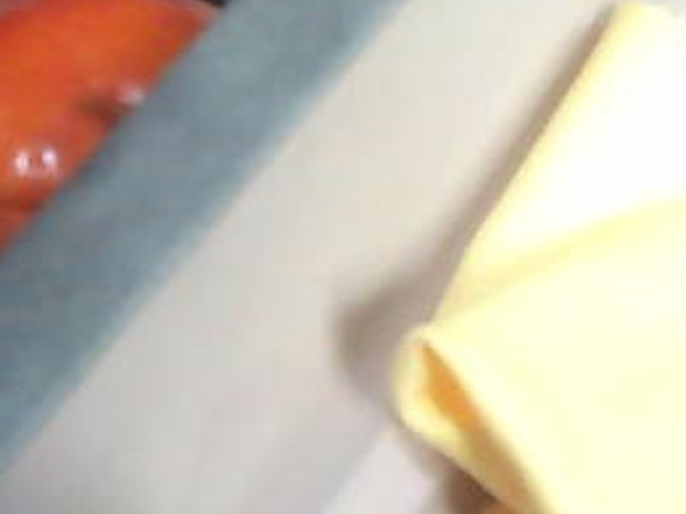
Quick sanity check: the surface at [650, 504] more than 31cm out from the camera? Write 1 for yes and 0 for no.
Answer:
0
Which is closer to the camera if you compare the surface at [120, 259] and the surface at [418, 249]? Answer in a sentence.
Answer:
Looking at the surface at [120, 259] and the surface at [418, 249], the camera sits closer to the surface at [120, 259].
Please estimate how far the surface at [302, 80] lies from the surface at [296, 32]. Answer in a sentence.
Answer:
As the crow flies, the surface at [302, 80] to the surface at [296, 32] is 0.5cm.
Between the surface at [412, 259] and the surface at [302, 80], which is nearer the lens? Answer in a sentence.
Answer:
Of the surface at [302, 80] and the surface at [412, 259], nearest the camera position is the surface at [302, 80].
